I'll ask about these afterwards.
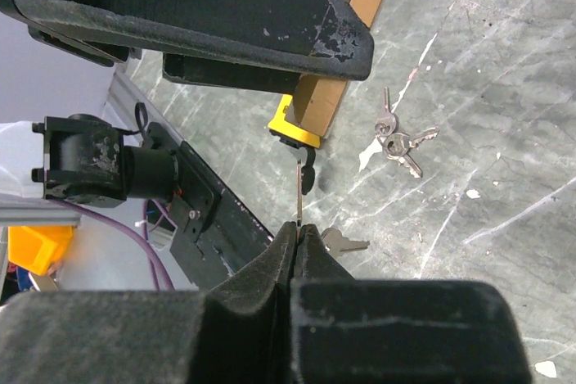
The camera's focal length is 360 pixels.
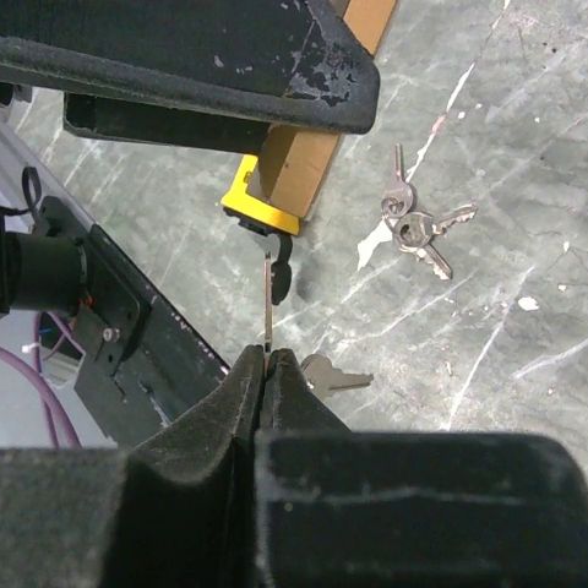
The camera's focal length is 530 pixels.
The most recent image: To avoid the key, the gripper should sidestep left.
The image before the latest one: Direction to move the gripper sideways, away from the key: left.
